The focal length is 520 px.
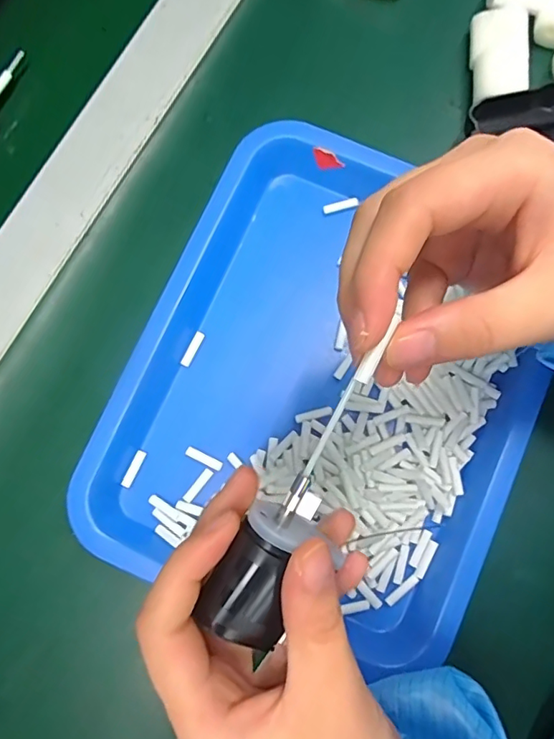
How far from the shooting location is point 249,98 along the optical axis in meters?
0.370

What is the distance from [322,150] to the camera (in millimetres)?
331

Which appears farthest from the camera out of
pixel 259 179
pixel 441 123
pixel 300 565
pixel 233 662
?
pixel 441 123

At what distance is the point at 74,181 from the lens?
0.347 metres

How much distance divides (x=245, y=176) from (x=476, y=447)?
219 millimetres

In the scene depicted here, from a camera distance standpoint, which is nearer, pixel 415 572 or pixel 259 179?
pixel 415 572

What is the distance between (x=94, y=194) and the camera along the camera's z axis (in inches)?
13.84

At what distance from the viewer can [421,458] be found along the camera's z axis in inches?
11.98

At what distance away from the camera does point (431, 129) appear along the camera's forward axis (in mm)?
370

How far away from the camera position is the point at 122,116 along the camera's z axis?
36.5 centimetres

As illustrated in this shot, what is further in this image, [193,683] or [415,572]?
[415,572]

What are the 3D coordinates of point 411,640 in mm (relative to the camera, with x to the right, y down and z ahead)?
(73, 149, 274)

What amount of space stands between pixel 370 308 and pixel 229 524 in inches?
3.12

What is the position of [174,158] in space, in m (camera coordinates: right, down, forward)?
(-0.069, -0.140, 0.359)

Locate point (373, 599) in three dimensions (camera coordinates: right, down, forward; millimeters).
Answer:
(56, 134, 293)

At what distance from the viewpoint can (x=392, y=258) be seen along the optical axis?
0.473 feet

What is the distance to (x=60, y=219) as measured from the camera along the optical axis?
0.345 m

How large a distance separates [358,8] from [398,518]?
357 millimetres

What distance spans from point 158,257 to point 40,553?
0.672 feet

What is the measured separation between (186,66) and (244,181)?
115 mm

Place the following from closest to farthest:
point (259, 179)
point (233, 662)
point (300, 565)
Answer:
1. point (300, 565)
2. point (233, 662)
3. point (259, 179)

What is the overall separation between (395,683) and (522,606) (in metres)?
0.108

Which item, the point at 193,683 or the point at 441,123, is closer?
the point at 193,683
